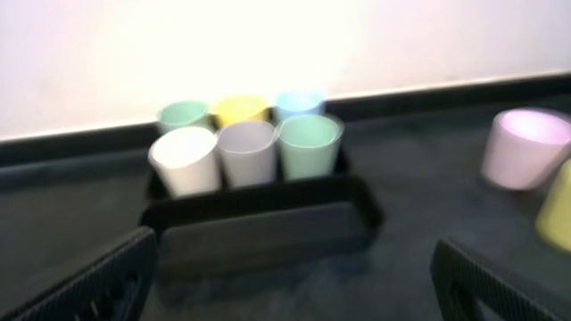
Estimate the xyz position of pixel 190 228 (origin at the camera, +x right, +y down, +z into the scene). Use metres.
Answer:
(-0.108, 0.083, 0.354)

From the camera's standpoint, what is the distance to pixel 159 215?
33.9 centimetres

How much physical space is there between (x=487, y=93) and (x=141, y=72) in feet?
1.98

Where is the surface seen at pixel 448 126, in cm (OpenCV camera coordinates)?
(30.1, -6.2, 51.1)

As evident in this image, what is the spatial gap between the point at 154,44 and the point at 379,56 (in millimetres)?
348

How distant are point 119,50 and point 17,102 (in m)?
0.18

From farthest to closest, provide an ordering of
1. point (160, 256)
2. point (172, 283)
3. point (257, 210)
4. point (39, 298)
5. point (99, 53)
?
point (99, 53), point (257, 210), point (160, 256), point (172, 283), point (39, 298)

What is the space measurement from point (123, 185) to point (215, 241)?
0.605ft

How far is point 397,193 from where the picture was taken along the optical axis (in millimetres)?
385

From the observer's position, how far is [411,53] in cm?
47.9

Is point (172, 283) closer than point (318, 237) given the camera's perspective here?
Yes

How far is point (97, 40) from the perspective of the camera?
401 millimetres

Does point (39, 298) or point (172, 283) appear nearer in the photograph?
point (39, 298)

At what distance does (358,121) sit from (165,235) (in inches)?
14.33

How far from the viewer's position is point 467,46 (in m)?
0.49

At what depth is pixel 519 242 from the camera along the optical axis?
1.041 feet

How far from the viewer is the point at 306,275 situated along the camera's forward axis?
297 mm

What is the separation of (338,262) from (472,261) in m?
0.24

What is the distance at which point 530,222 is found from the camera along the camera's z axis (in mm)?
338

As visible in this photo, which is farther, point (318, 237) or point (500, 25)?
point (500, 25)

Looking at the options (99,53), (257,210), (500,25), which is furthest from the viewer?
(500,25)

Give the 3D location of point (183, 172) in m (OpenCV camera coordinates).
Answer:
(-0.106, 0.012, 0.319)

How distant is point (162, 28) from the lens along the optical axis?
0.40 metres
